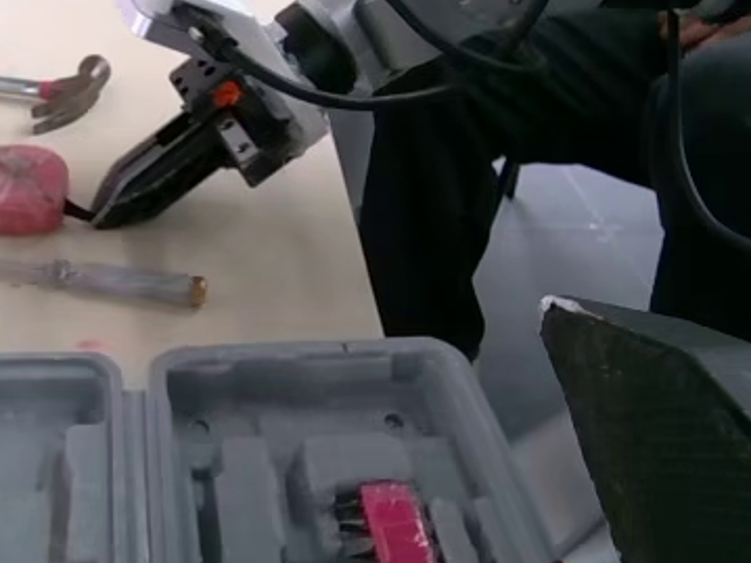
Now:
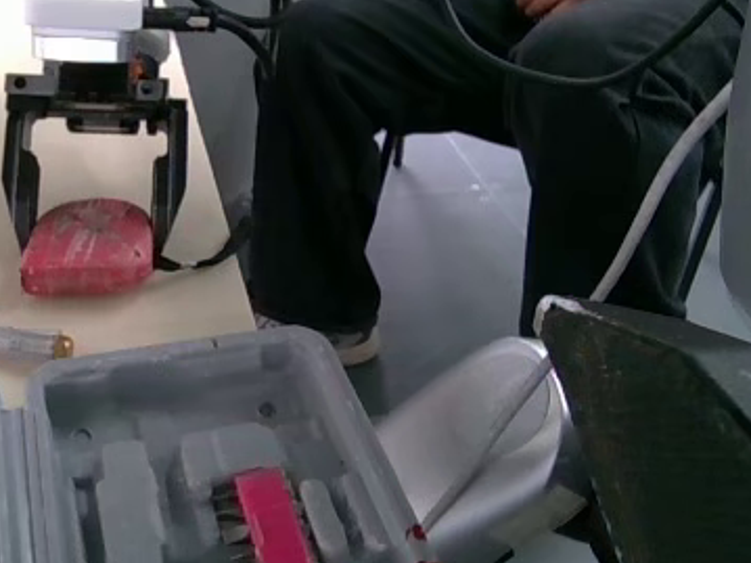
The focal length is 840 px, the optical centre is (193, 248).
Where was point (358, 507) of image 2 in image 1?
[493, 534]
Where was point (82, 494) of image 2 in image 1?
[199, 486]
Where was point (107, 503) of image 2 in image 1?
[226, 498]
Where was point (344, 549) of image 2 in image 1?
out of view
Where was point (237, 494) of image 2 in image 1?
[362, 505]
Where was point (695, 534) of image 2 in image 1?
on the gripper
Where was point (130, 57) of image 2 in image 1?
moved
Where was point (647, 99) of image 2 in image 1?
out of view
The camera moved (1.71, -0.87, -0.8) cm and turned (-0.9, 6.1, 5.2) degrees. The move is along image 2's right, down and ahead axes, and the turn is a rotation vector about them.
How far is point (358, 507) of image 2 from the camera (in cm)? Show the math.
In image 1: (493, 534)
Lens distortion: small
Corrected for the turn = (493, 534) rotated by (0.9, -6.1, -5.2) degrees = (417, 487)
Parallax in x = 417 - 358 = 59 px
Pixels from centre = 417 - 193 = 224 px
Depth = (focal length × move right - pixels from centre × move ahead) / parallax = (840 × 1.71 - 224 × (-0.8)) / 59 = (1436.4 - (-179.2)) / 59 = 1615.6 / 59 = 27.4 cm
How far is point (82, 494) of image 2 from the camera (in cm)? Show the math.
In image 1: (199, 486)
Lens distortion: small
Corrected for the turn = (199, 486) rotated by (0.9, -6.1, -5.2) degrees = (131, 475)
Parallax in x = 131 - 82 = 49 px
Pixels from centre = 131 - 193 = -62 px
Depth = (focal length × move right - pixels from centre × move ahead) / parallax = (840 × 1.71 - (-62) × (-0.8)) / 49 = (1436.4 - 49.6) / 49 = 1386.8 / 49 = 28.3 cm
